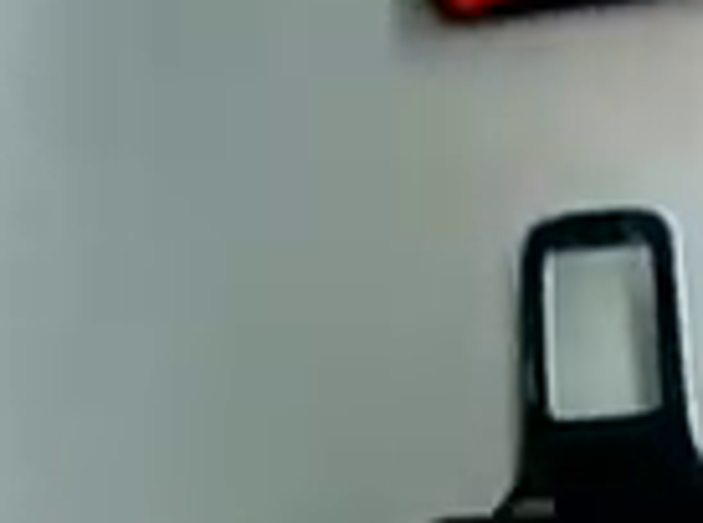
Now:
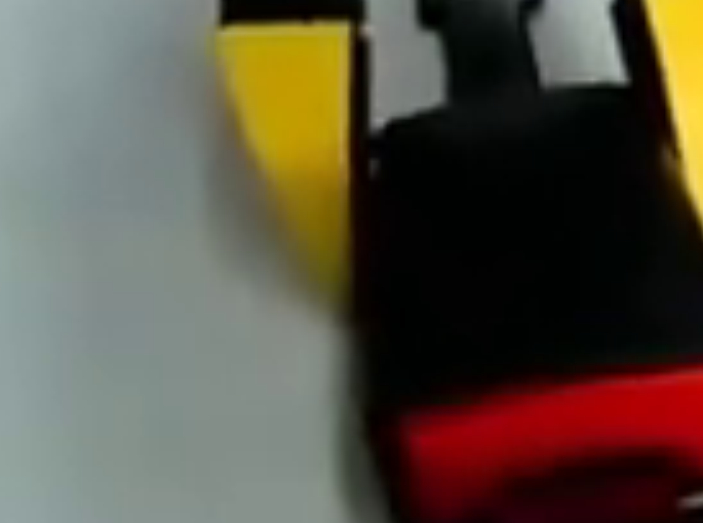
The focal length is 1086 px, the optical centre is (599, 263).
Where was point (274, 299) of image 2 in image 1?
out of view
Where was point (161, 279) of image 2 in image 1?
out of view
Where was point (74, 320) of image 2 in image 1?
out of view
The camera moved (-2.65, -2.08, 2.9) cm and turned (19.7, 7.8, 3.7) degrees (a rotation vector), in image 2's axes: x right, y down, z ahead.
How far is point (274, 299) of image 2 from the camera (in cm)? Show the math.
In image 1: out of view, so can't triangulate
Estimated depth ≈ 18.5 cm
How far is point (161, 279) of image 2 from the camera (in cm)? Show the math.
In image 1: out of view, so can't triangulate
Estimated depth ≈ 19.0 cm
